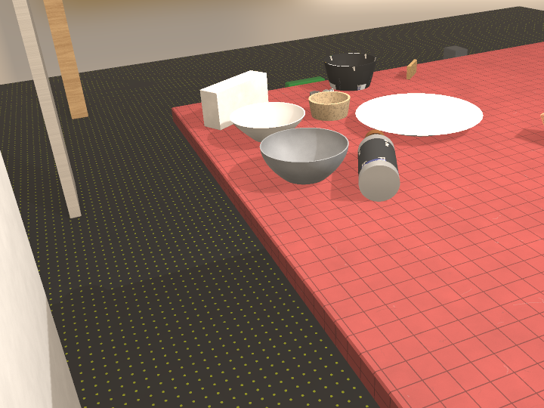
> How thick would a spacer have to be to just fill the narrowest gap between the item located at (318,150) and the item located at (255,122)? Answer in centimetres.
3.8cm
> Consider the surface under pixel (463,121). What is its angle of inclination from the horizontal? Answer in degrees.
19 deg
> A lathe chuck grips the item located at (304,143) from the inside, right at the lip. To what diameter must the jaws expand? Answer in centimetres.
12.0cm
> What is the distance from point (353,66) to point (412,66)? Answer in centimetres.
16.0cm
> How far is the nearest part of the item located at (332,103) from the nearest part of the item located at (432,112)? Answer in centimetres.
1.8cm
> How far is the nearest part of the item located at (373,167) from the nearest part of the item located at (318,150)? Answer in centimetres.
1.6cm
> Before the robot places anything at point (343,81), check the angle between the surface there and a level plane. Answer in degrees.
76 deg
